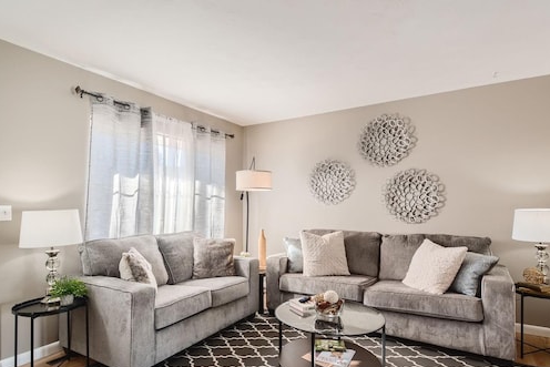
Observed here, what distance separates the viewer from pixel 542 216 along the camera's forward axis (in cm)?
283

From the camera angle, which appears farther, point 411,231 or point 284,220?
point 284,220

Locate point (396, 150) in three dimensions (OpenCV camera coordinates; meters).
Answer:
(1.42, -0.38, 4.09)

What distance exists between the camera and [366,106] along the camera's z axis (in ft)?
14.1

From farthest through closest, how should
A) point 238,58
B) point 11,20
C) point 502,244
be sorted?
point 502,244, point 238,58, point 11,20

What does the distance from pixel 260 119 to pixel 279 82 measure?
1.45 meters

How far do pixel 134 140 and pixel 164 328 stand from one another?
6.34 ft

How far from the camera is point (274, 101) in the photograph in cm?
413

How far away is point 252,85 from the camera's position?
3.60 metres

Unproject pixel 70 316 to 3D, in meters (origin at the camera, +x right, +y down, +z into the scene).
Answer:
(-1.65, 1.08, 2.63)

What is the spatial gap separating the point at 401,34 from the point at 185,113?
2.62 metres

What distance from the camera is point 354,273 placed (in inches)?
149

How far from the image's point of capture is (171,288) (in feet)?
9.65

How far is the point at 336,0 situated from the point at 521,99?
2502 millimetres

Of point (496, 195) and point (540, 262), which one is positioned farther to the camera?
point (496, 195)

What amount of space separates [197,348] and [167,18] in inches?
102

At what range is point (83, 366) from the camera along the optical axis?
8.30 feet

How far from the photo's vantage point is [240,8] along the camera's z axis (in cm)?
221

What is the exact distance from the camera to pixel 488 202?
361 cm

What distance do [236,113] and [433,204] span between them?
2682 millimetres

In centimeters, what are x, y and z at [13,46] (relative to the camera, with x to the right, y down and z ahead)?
(-203, -107, 263)

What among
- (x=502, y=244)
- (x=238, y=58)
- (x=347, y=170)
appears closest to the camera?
(x=238, y=58)

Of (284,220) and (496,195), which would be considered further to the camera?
(284,220)
